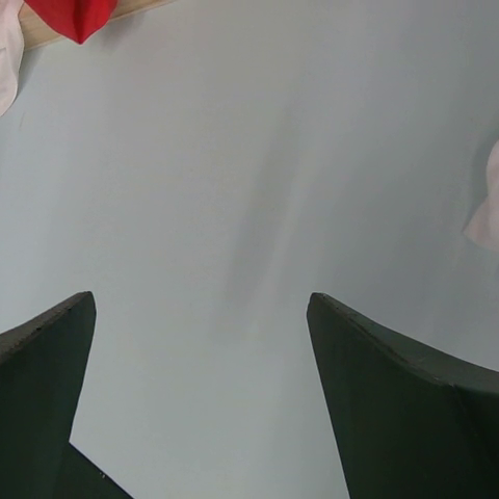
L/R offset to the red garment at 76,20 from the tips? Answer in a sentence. Lining my fingers up with the red garment at 76,20 takes a sideways move of 12.5 cm to the left.
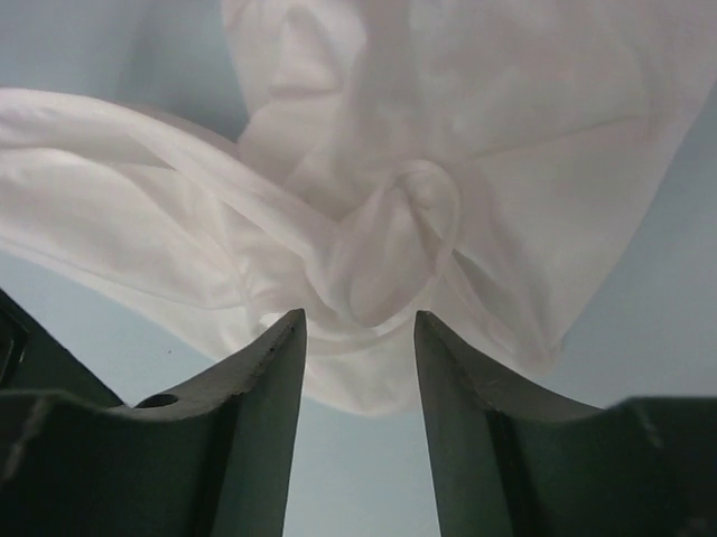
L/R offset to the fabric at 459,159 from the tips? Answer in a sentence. Lining my fingers up with the fabric at 459,159 takes a sideways move of 4.2 cm to the right.
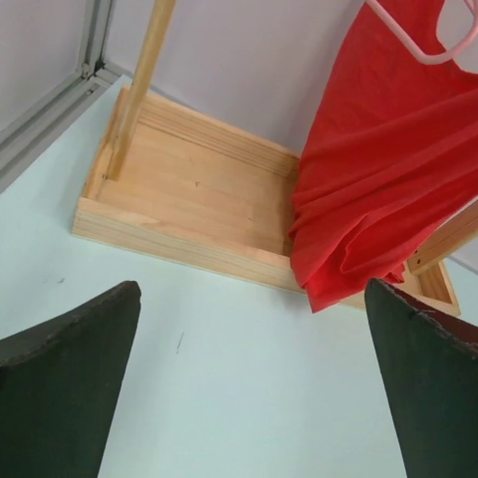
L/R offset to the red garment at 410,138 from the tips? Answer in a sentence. Lining my fingers up with the red garment at 410,138 takes a sideways move of 16.1 cm to the right.
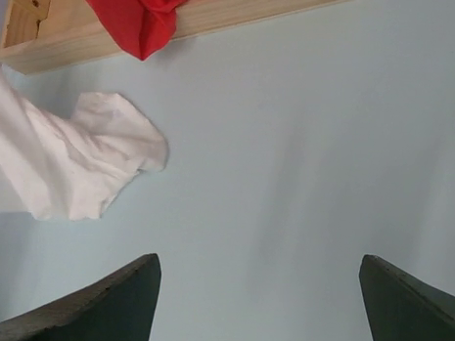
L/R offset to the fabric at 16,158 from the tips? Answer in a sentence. Lining my fingers up with the fabric at 16,158 takes a sideways move of 28.9 cm to the left.
